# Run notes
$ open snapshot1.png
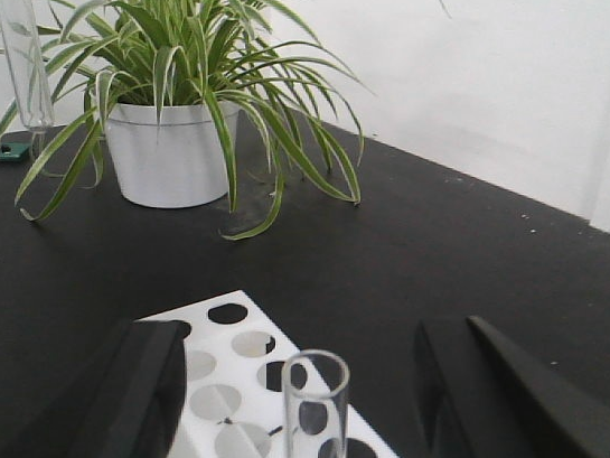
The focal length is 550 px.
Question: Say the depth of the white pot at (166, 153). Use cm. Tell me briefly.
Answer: 63cm from the camera.

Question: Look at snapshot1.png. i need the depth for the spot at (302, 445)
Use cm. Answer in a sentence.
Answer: I'd say 16cm.

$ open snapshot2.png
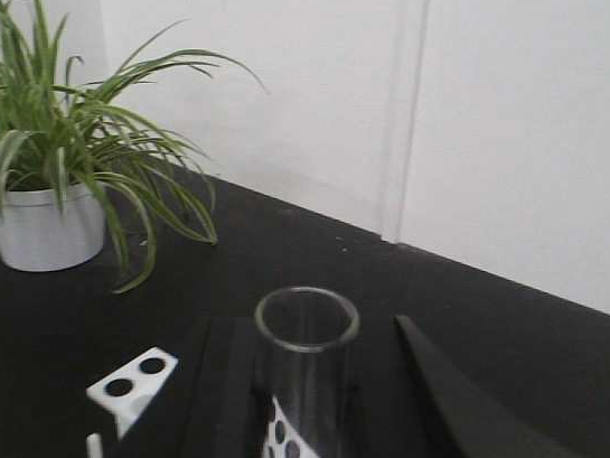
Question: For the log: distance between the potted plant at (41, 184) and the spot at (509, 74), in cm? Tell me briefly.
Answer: Around 63cm, point to point.

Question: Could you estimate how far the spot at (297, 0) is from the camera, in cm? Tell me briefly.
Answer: 89cm.

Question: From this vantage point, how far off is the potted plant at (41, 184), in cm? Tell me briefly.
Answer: About 72cm from the camera.

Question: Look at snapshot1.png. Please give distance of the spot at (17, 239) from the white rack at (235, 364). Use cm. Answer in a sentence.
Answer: It's about 42cm.

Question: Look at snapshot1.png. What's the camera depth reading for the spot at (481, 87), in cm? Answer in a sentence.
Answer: I'd say 77cm.

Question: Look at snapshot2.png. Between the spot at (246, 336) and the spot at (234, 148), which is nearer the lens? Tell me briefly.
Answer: Closer: the spot at (246, 336)

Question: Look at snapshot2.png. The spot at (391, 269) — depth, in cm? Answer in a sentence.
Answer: The depth is 84cm.

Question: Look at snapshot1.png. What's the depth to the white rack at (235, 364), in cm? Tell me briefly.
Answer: Maybe 28cm.

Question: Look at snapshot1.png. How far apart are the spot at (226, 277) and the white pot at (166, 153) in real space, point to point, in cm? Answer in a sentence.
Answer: They're about 18cm apart.

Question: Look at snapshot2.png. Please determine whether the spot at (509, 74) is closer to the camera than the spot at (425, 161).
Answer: Yes

